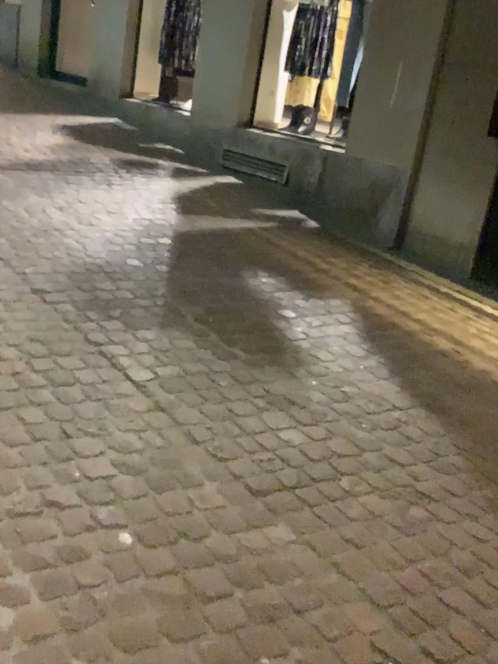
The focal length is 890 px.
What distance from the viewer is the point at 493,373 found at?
155 inches

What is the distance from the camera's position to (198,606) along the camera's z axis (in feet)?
6.75

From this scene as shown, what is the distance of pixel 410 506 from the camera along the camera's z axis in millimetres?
2708

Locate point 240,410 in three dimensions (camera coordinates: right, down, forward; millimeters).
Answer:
(-31, 273, 3080)

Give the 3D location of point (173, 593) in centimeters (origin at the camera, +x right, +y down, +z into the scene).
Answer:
(-18, 62, 208)

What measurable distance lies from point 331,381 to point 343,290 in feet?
3.97

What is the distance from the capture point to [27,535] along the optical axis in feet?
7.08

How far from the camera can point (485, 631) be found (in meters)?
2.22

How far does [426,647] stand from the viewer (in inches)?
82.9

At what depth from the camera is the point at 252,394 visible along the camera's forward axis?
3.23m

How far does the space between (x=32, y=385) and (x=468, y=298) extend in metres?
2.89

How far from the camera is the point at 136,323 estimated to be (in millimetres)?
3630

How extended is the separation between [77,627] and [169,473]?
2.42ft

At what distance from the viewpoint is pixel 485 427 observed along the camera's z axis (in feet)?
11.1

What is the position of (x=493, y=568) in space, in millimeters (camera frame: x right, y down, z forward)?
(672, 651, 2479)
